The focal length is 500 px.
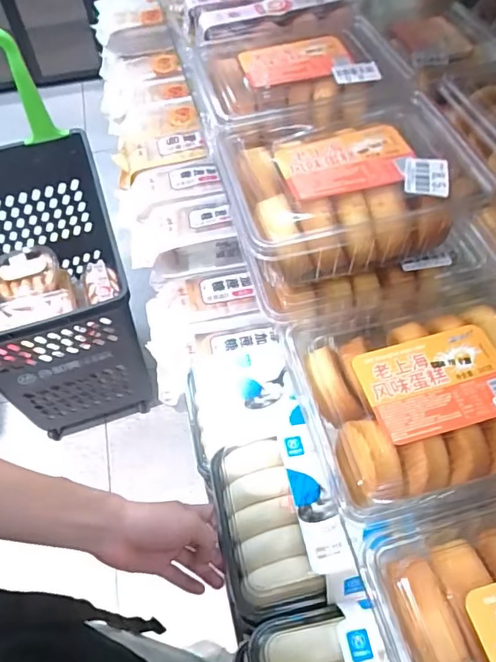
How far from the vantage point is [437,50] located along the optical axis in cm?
65.1

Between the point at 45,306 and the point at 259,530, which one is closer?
the point at 259,530

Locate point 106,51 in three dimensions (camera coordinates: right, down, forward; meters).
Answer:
(-0.389, -0.770, 1.370)

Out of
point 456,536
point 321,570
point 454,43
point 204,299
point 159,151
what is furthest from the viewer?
point 159,151

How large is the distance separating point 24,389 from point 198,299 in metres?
0.560

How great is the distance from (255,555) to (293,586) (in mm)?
41

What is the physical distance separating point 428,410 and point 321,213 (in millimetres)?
152

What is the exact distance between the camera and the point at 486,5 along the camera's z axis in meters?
0.821

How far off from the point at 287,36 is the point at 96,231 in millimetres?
995

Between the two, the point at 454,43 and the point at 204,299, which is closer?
the point at 454,43

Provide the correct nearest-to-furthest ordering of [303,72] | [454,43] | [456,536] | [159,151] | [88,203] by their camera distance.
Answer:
1. [456,536]
2. [303,72]
3. [454,43]
4. [159,151]
5. [88,203]

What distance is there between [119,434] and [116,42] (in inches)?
43.10

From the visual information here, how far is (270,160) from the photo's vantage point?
1.278 ft

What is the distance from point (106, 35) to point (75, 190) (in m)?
0.450

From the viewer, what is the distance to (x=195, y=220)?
0.875m

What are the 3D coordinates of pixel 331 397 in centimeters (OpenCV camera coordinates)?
(5.9, 4.7, 35.0)

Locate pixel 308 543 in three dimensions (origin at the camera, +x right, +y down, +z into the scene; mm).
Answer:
(51, 179, 419)

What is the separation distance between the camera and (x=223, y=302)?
84.5 centimetres

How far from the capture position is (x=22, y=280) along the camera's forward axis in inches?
50.03

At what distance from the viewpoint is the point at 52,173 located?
126.0 cm

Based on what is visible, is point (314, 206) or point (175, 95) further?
point (175, 95)

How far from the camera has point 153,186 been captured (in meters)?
0.938

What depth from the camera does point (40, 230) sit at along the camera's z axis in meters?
1.338
